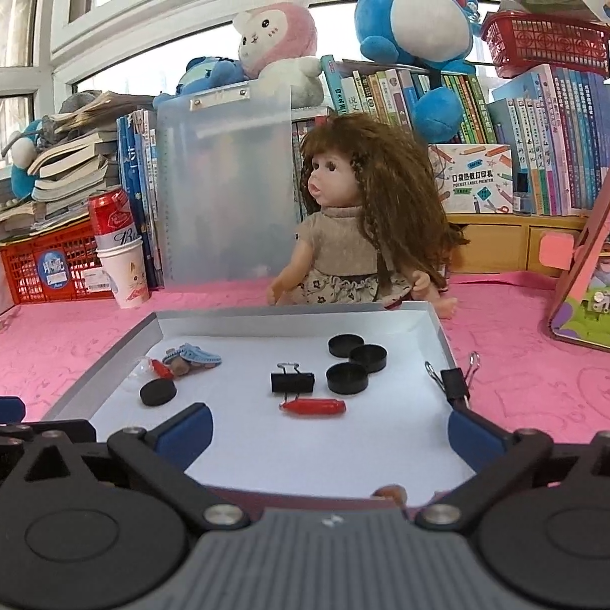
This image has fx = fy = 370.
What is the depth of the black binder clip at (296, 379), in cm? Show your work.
Real size: about 3.5 cm
Edges: (270, 379), (314, 379)
Apparent size = 314 - 270 = 44 px
Distance from the camera = focal length * real size / apparent size = 370 * 3.5 / 44 = 29.4 cm
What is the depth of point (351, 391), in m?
0.28
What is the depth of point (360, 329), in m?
0.37
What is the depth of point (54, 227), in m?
0.52
